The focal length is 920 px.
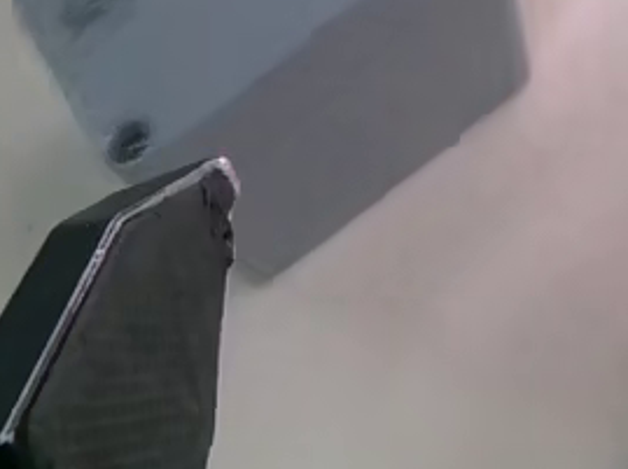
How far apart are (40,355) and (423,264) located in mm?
117

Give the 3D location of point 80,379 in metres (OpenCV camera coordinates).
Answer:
(-0.016, 0.010, 0.071)

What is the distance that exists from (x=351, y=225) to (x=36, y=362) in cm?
12.2

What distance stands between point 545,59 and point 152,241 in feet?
0.41

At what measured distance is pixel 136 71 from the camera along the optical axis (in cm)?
14.8

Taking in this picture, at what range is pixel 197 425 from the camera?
0.288 ft

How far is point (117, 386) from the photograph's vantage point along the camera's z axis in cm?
7.5

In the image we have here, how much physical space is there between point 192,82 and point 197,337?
0.201 ft

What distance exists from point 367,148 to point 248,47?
36 mm

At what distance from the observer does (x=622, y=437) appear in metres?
0.16

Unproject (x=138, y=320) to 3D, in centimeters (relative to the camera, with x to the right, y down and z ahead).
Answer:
(-1.4, 0.7, 8.0)

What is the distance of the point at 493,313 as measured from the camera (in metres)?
0.17

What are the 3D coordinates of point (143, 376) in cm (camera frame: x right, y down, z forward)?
(-1.3, 1.1, 7.9)

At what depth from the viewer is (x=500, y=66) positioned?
17.5 cm

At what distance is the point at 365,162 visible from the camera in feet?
0.57

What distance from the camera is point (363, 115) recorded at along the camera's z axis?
0.16m

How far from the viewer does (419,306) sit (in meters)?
0.18

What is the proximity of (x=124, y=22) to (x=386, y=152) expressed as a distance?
5.4 cm
